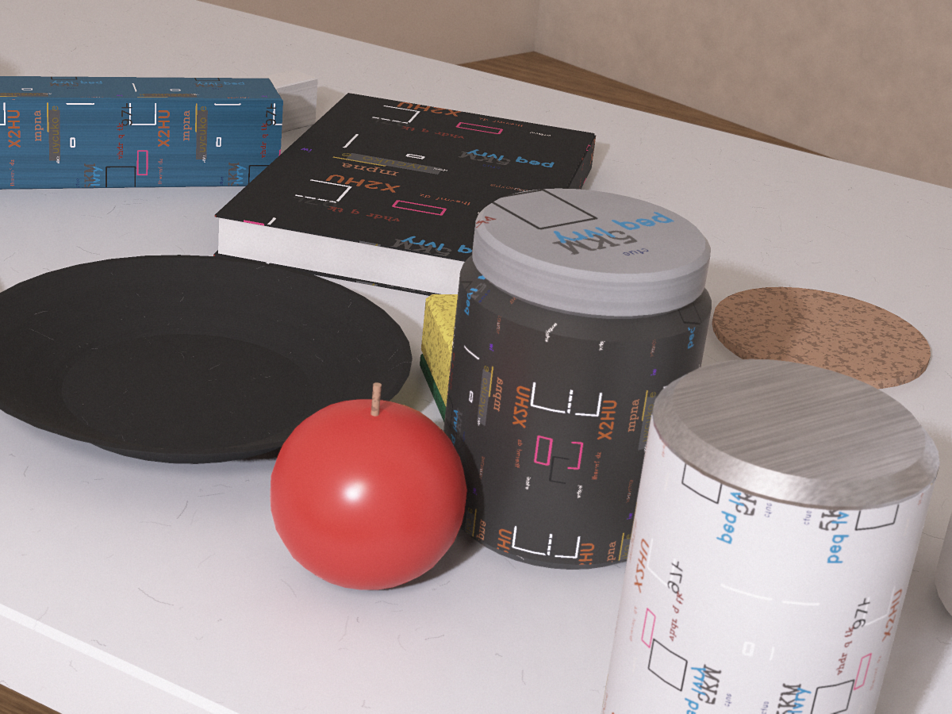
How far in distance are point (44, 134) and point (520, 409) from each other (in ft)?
1.210

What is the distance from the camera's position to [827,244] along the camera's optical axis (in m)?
0.813

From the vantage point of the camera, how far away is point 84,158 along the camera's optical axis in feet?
2.535

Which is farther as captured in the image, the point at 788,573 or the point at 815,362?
the point at 815,362

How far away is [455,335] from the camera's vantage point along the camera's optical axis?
20.26 inches

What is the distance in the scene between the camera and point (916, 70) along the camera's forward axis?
11.895 ft

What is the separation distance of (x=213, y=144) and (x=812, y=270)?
0.992 ft

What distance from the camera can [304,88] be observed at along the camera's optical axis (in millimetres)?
886

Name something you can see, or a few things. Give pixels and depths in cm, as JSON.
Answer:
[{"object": "coaster", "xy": [822, 334], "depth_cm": 70.1}, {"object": "plate", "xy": [190, 355], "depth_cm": 62.2}]

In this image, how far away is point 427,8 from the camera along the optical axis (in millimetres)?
4091

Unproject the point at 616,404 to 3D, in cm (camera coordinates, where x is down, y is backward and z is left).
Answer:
(1.5, -48.8, -4.3)

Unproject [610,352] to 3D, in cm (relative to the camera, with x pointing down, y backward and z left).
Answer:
(-0.1, -47.9, -4.1)

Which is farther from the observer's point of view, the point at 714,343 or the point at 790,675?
the point at 714,343

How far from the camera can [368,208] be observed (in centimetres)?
73.9

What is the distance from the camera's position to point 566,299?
47.6 cm

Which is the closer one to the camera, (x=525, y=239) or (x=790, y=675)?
(x=790, y=675)

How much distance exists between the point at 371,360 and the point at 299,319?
0.050 meters

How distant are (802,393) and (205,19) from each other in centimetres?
78.9
